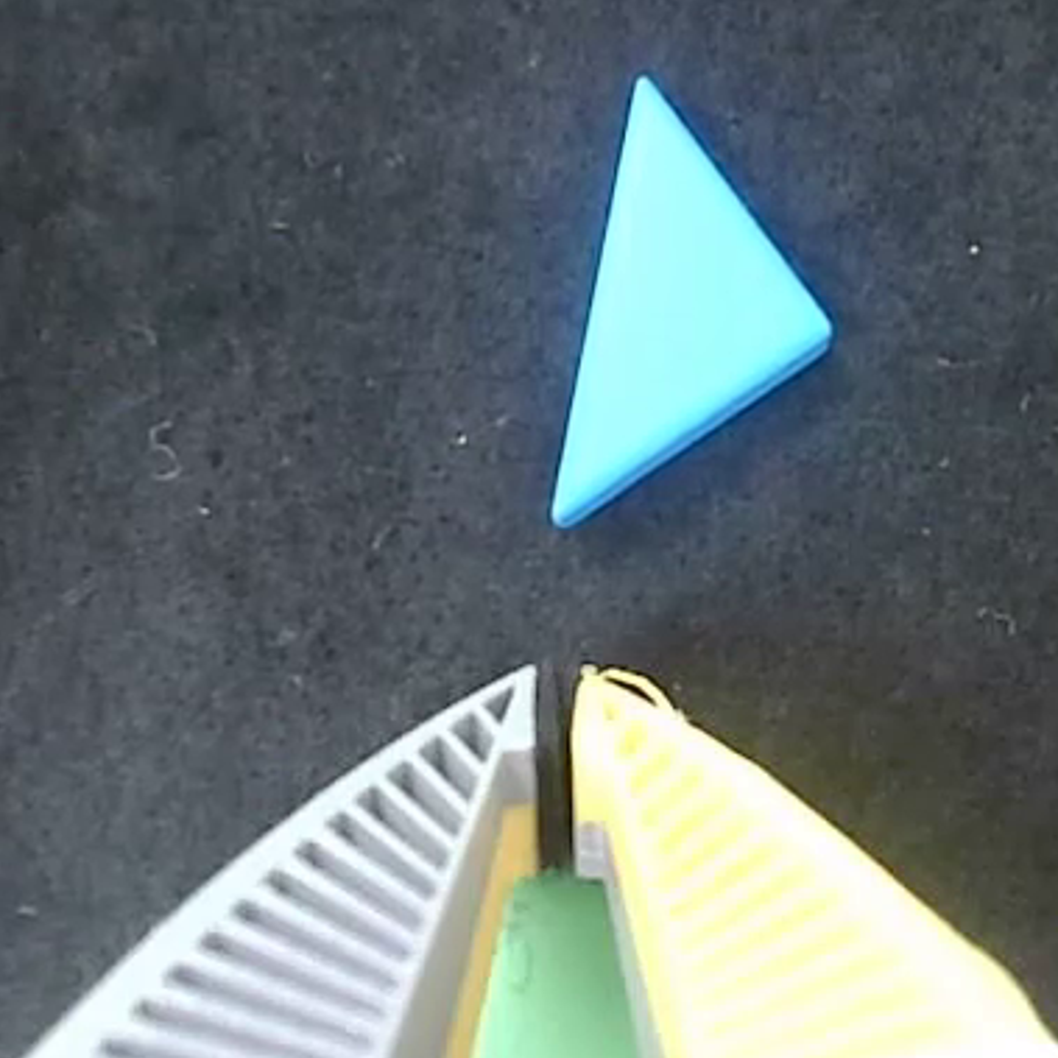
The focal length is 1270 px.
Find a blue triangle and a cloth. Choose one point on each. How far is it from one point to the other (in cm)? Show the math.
Blue triangle: pixel (676, 308), depth ≈ 12.6 cm
Cloth: pixel (93, 199), depth ≈ 14.2 cm
Gap across the image ≈ 6.6 cm
Depth gap = 14.2 − 12.6 = 1.6 cm
Total distance = √(gap across the image² + depth gap²) = √(6.6² + 1.6²) = 6.8 cm
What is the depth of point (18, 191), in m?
0.142
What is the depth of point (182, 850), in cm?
13.5
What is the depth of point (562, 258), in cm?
13.7
